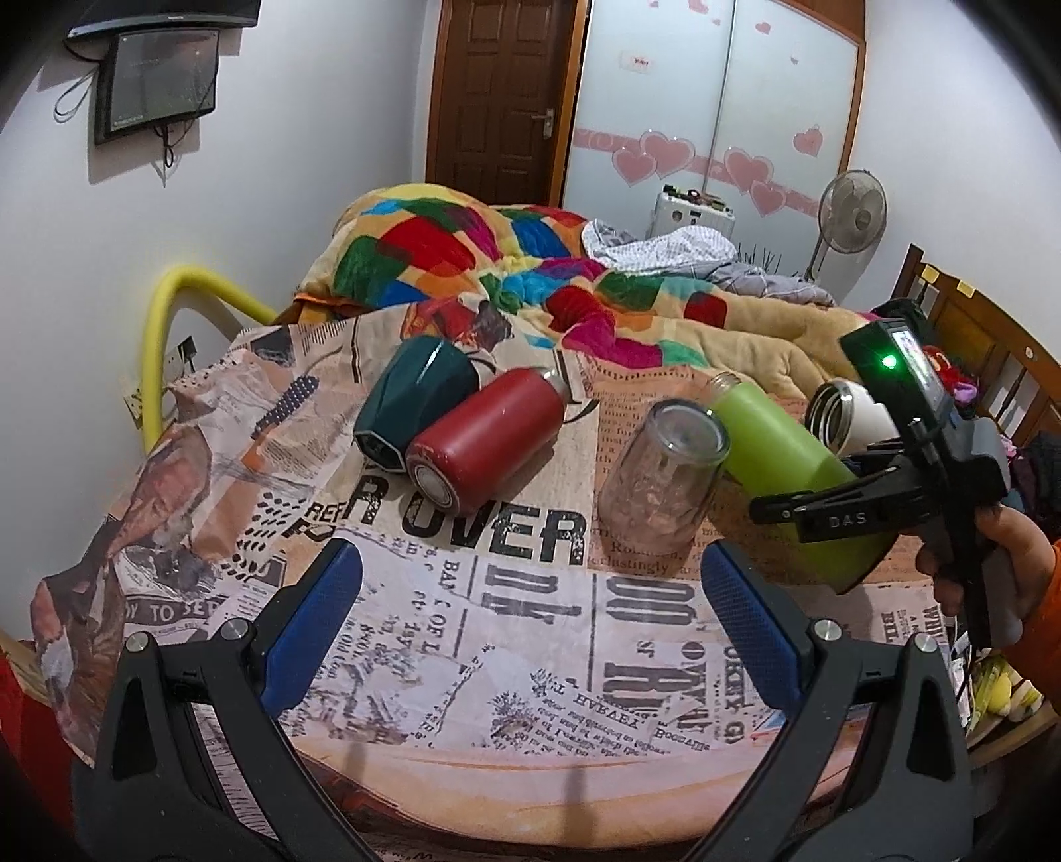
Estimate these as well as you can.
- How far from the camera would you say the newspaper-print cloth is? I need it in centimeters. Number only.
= 21.0
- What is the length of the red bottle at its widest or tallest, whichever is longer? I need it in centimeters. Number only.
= 13.0
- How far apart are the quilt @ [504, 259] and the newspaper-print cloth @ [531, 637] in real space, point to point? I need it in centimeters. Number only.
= 79.5
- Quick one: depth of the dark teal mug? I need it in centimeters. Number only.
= 26.6
